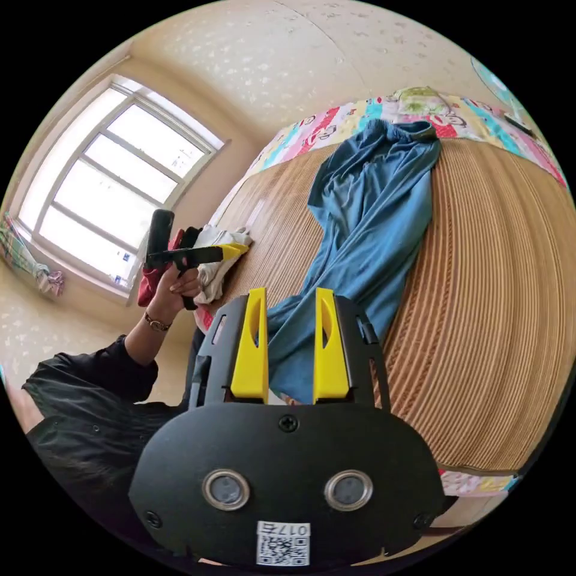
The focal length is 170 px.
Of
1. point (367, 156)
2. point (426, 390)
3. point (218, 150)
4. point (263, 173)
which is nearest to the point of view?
point (426, 390)

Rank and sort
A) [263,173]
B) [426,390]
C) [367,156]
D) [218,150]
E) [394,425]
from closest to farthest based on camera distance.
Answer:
1. [394,425]
2. [426,390]
3. [367,156]
4. [263,173]
5. [218,150]

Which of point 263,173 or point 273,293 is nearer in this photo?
point 273,293

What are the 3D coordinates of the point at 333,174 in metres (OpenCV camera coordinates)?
(0.139, -0.358, 0.424)

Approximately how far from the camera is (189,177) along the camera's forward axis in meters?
1.266

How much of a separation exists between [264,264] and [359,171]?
39.6 cm

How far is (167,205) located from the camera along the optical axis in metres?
1.253

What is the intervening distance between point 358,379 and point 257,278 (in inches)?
17.47

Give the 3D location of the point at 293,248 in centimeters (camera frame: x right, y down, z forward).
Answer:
(1.5, -12.4, 44.4)

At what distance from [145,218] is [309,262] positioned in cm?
178.1

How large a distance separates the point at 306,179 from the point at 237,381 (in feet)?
2.213

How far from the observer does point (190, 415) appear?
44 mm

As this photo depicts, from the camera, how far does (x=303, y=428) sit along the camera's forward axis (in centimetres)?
4.3

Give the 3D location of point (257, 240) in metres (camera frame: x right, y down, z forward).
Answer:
(-0.105, -0.186, 0.568)

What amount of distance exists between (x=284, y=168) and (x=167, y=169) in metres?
1.423

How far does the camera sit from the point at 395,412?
0.584 ft

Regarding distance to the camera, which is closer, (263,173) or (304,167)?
(304,167)

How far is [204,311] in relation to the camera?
0.611 meters

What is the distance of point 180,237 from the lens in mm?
642

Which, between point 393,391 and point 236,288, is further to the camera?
point 236,288

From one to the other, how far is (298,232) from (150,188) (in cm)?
175.4

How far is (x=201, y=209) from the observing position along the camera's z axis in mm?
1377

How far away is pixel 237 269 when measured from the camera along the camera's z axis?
1.888ft
